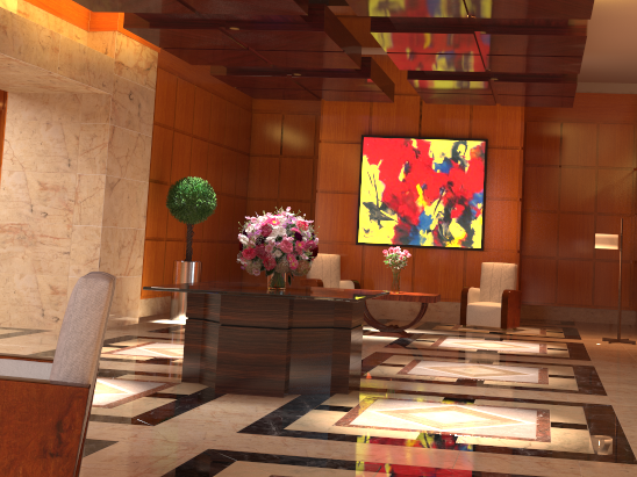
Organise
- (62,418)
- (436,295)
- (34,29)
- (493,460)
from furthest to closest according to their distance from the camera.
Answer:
(436,295)
(34,29)
(493,460)
(62,418)

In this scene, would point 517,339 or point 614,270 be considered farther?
point 614,270

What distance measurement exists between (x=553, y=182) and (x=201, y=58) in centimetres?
775

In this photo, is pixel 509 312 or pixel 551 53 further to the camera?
pixel 509 312

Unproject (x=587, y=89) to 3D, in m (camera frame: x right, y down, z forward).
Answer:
(4.73, -2.60, 17.70)

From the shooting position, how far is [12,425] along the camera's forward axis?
380cm

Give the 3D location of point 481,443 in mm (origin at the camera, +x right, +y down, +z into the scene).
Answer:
(962, 1203, 6134)

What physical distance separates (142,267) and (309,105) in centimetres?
637

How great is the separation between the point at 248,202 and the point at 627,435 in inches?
508

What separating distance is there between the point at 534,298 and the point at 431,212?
3.06 meters

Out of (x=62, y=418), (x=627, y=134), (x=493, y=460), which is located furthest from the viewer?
(x=627, y=134)

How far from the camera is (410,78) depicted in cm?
1310

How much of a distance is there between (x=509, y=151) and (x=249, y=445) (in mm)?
10774

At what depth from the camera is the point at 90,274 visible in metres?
4.04

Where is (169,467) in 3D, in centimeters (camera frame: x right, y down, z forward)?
(-72, 111, 522)

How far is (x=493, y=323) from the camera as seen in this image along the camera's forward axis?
582 inches

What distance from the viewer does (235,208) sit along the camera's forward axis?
18262mm

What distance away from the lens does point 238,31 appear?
1068 centimetres

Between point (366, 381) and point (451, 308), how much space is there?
24.4ft

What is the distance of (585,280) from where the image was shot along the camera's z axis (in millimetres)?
17616

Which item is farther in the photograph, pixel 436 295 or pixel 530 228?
pixel 530 228

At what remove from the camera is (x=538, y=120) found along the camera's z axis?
58.6 feet

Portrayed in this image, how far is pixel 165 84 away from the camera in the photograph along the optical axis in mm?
14640
